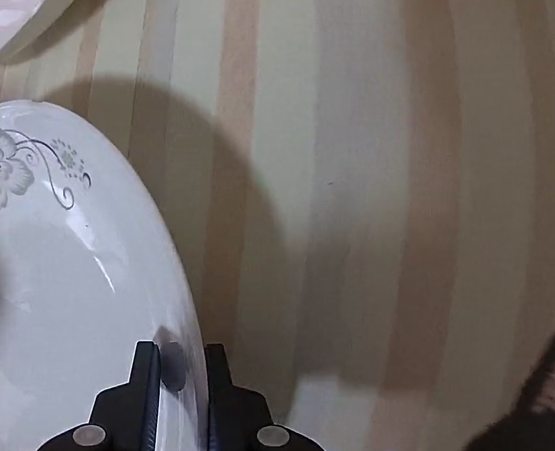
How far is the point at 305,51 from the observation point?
12.7 centimetres

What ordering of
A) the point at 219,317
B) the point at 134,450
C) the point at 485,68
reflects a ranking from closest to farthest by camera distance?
the point at 134,450 → the point at 485,68 → the point at 219,317

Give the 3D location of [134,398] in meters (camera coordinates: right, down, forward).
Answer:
(-0.030, 0.038, 0.081)

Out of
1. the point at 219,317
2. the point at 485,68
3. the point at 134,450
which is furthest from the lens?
the point at 219,317

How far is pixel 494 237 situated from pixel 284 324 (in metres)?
0.068

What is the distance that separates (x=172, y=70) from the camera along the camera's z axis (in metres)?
0.145

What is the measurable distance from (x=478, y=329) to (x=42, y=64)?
0.718ft

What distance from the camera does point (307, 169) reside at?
0.125 m

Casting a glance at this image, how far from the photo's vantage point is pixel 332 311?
121mm

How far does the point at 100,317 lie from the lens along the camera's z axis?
0.425 ft

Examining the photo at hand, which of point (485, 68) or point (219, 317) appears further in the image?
point (219, 317)

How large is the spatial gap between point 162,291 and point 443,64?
0.338 feet

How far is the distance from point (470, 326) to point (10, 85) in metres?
0.241

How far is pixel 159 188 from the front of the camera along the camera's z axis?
0.145m

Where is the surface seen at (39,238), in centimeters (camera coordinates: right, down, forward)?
(-8.9, 0.4, 13.8)

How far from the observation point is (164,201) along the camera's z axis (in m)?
0.144

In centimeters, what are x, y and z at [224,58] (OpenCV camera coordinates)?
(-1.6, -5.9, 13.7)

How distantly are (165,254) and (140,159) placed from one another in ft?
0.228

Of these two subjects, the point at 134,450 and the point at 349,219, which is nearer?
the point at 134,450

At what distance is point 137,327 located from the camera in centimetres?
12.3

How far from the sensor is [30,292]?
0.468 feet

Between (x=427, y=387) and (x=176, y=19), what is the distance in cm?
15.5

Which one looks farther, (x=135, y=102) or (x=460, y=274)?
(x=135, y=102)
